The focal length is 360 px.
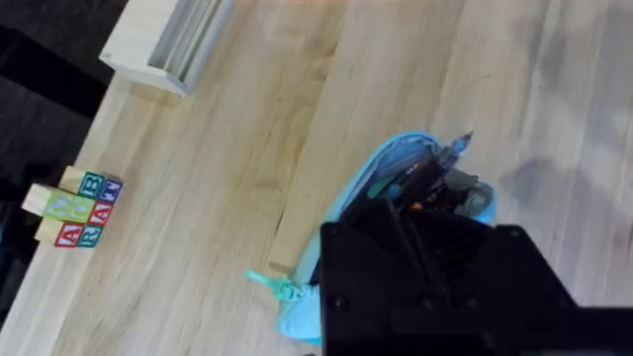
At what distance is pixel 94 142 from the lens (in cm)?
50.7

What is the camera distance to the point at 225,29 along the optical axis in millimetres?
504

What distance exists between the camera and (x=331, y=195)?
0.41 metres

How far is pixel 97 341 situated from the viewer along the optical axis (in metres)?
0.43

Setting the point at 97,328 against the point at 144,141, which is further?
the point at 144,141

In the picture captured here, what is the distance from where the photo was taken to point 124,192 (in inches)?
18.68

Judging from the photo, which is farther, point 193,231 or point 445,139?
point 193,231

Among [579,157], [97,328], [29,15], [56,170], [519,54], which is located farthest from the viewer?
[29,15]

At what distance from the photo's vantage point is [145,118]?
497 mm

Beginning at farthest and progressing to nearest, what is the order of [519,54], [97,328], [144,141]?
[144,141]
[97,328]
[519,54]

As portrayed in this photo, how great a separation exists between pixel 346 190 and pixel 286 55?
0.23 metres

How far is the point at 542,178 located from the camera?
365 mm

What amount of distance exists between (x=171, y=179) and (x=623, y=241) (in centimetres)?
49.2

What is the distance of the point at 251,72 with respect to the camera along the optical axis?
476 mm

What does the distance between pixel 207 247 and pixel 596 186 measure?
0.42 meters

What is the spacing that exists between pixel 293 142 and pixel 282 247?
0.413ft

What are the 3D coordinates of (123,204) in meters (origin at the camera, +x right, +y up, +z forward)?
(-0.249, -0.029, 0.470)

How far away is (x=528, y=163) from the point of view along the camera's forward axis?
37.1 centimetres

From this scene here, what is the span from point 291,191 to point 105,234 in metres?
0.25

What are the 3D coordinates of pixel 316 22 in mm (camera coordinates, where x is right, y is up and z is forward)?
(3, 209, 473)

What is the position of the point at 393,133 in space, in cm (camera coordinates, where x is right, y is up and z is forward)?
(9.0, 5.4, 41.1)

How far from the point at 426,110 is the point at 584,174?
0.17 metres

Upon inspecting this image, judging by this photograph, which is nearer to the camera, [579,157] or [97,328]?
[579,157]
